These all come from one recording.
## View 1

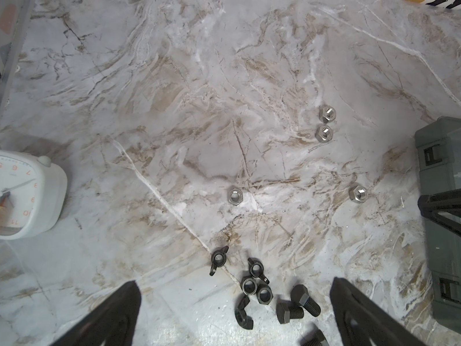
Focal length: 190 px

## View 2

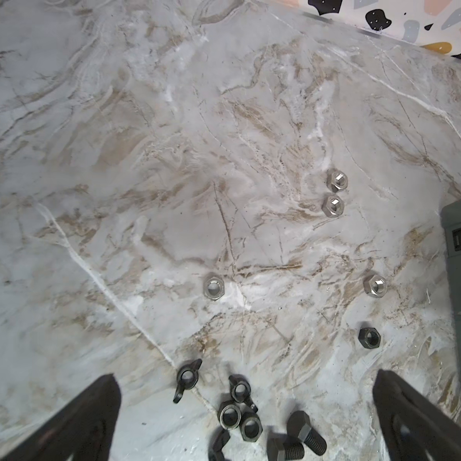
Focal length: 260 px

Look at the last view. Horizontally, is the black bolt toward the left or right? Right
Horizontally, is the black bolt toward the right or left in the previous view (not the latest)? Right
